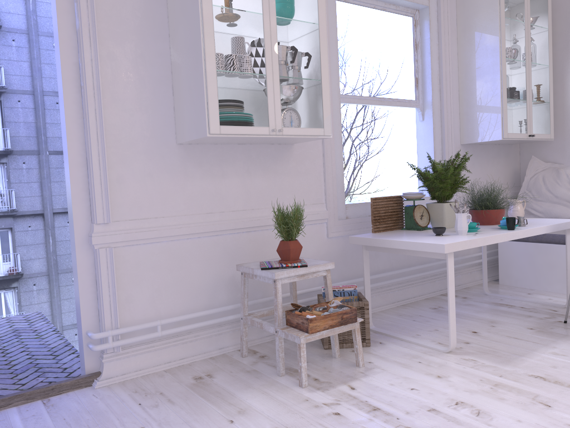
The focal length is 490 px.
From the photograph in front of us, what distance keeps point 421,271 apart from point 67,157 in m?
2.78

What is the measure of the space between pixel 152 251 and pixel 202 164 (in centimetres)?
58

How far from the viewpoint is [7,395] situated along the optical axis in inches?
92.0

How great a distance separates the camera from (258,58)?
262cm

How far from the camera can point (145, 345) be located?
2.70 metres

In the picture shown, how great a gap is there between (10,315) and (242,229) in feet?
11.9

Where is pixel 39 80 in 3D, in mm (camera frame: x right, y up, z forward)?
(-2684, 1456, 5390)

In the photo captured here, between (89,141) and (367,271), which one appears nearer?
(89,141)

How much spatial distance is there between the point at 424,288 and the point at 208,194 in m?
2.08

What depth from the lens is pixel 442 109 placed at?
13.7ft

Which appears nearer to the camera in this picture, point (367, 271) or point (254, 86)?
point (254, 86)

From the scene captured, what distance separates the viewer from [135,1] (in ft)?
8.65

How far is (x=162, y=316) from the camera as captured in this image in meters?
2.76

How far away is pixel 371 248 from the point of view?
316 centimetres

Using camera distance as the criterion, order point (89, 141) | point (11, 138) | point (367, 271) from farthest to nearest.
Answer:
point (11, 138)
point (367, 271)
point (89, 141)

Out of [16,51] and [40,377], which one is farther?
[16,51]

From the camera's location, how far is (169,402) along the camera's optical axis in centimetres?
229

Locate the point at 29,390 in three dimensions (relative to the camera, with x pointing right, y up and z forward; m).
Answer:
(-1.24, -0.85, 2.39)

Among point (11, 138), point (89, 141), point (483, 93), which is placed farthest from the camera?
point (11, 138)

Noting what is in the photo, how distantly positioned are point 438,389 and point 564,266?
2194mm

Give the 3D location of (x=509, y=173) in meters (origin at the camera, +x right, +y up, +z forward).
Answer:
(2.16, 0.39, 4.74)

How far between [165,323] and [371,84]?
239 centimetres

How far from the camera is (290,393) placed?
2.31m
